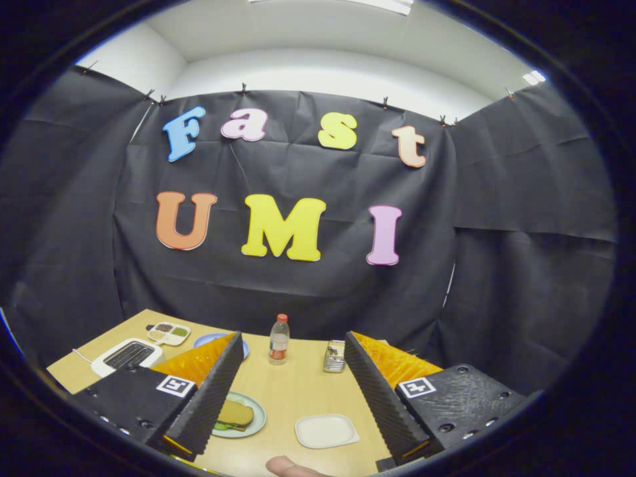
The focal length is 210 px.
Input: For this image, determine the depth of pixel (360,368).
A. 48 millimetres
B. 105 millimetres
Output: B
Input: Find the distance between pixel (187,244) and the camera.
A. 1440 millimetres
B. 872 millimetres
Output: B
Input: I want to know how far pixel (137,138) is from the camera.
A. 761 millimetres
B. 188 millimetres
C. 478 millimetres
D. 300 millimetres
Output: A
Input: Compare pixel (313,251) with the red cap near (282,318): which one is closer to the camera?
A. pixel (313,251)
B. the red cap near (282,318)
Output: B
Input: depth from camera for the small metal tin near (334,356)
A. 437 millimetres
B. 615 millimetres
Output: B
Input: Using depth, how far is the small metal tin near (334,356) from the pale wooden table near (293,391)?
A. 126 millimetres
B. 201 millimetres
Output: B
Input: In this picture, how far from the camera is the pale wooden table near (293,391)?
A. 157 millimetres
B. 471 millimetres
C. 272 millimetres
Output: B
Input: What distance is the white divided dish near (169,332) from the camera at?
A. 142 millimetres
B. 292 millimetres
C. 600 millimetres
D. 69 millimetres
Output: C
